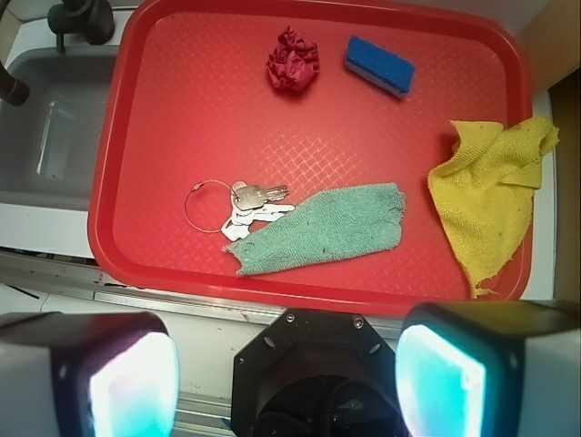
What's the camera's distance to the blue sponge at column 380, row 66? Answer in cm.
30.3 centimeters
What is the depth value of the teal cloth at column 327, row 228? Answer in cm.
30.0 centimeters
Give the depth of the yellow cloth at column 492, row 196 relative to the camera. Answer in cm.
29.1 centimeters
